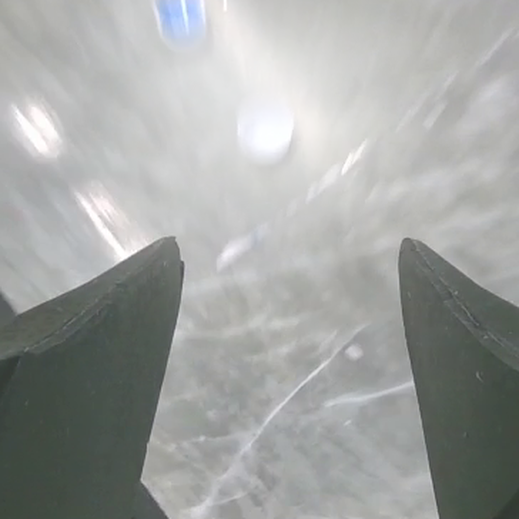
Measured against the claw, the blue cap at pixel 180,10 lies left.
